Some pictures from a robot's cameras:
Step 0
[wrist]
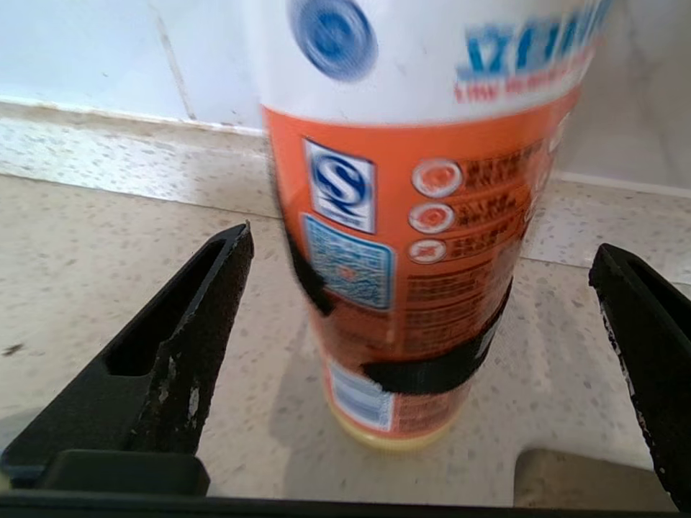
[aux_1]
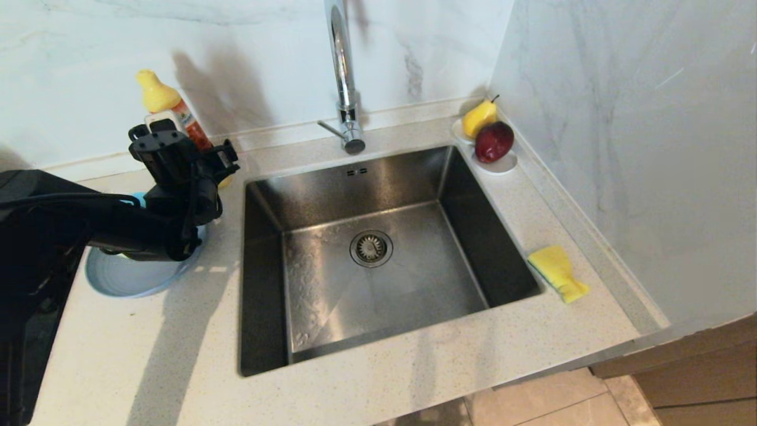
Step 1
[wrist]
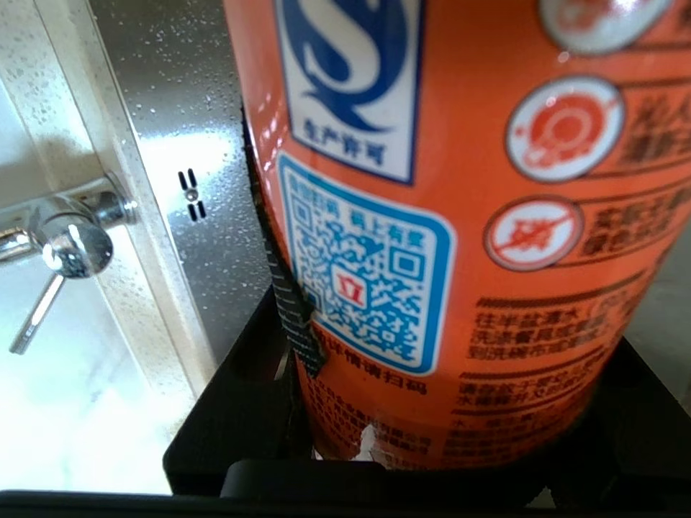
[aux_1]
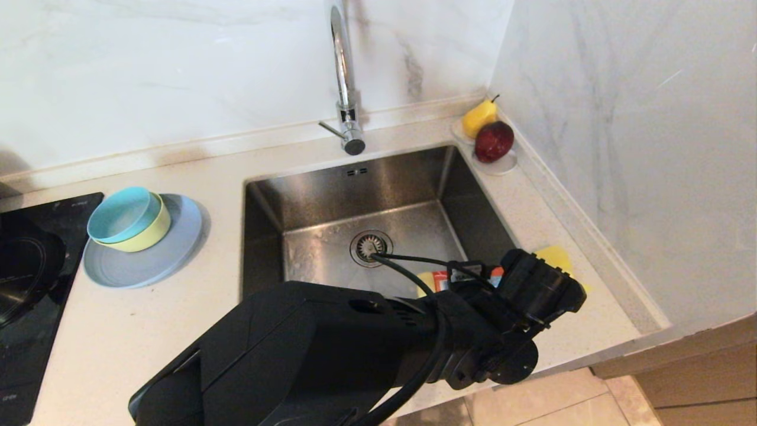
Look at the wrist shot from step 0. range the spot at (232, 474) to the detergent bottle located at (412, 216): 136 millimeters
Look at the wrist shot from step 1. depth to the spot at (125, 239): 510 millimeters
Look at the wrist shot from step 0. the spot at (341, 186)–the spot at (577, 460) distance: 153 millimeters
